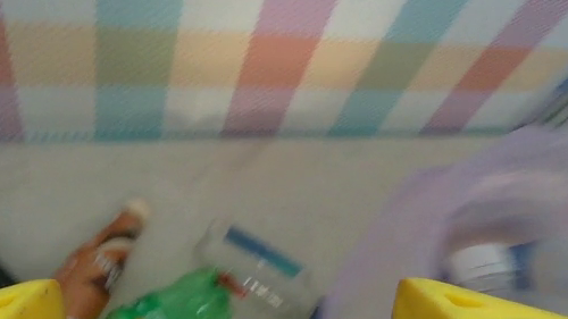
A card covers exactly one half of the image, left or right. Which half must it be if the amber bottle at pixel (101, 259) is hidden? Format: JSON
Answer: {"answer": "left"}
Moving sideways, through which edge could the amber bottle at pixel (101, 259) leave the frame only after the longer trip: right or left? Format: JSON
Answer: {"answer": "right"}
